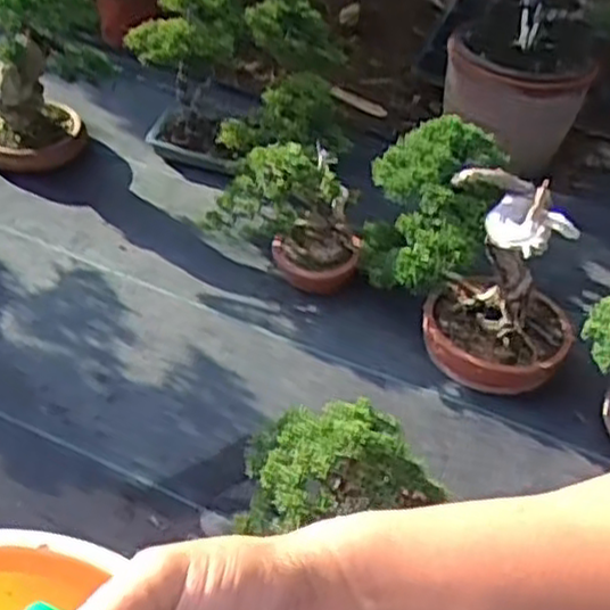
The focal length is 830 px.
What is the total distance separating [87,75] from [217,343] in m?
0.437

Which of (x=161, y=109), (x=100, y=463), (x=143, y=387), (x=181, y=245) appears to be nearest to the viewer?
(x=100, y=463)

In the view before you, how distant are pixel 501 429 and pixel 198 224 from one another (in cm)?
48.4

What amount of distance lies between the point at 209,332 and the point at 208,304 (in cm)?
4.7

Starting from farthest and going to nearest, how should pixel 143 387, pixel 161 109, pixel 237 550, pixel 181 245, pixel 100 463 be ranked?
pixel 161 109
pixel 181 245
pixel 143 387
pixel 100 463
pixel 237 550

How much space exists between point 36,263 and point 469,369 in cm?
57.0

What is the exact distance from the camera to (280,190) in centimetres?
99.2

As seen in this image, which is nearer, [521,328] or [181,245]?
[521,328]

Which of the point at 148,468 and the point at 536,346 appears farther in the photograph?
the point at 536,346

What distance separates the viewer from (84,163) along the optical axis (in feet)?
4.136

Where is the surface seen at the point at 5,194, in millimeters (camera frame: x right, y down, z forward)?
(-428, -159, 1171)

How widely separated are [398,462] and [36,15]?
2.651 ft

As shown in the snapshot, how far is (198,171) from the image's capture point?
1264 millimetres

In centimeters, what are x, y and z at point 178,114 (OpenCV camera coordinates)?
(-20.3, -30.4, 132.4)

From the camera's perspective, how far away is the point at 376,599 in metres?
0.309

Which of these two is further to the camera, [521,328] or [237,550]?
[521,328]

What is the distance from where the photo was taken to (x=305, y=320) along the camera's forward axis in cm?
104.1

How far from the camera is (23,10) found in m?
1.089

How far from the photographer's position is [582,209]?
50.85 inches

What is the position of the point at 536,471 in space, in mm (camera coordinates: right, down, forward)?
(251, 181, 902)

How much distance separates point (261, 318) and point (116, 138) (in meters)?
0.455

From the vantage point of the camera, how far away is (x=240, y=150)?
1.240 m

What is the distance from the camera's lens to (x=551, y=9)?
1.388m
